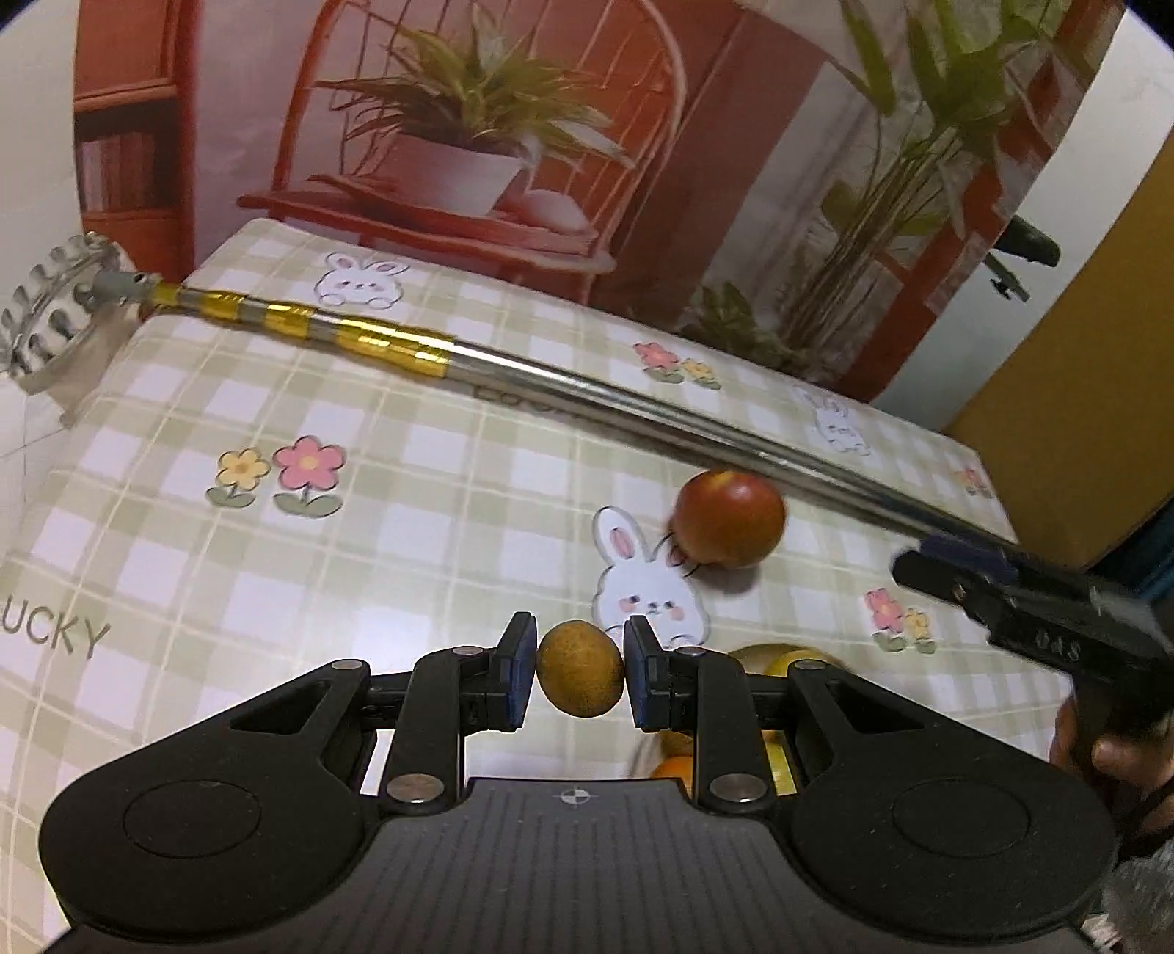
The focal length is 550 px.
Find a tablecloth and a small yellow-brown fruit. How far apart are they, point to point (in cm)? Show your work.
Tablecloth: pixel (412, 529), depth ≈ 28.2 cm
Small yellow-brown fruit: pixel (580, 679), depth ≈ 13.2 cm
Offset in the image plane ≈ 9.3 cm
Depth offset = 28.2 − 13.2 = 15.0 cm
Distance = √(offset in the image plane² + depth offset²) = √(9.3² + 15.0²) = 17.6 cm
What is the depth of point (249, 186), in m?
0.48
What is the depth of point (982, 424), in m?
0.61
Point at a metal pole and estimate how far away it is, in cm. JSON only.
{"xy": [602, 401], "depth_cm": 36.2}
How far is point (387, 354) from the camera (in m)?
0.34
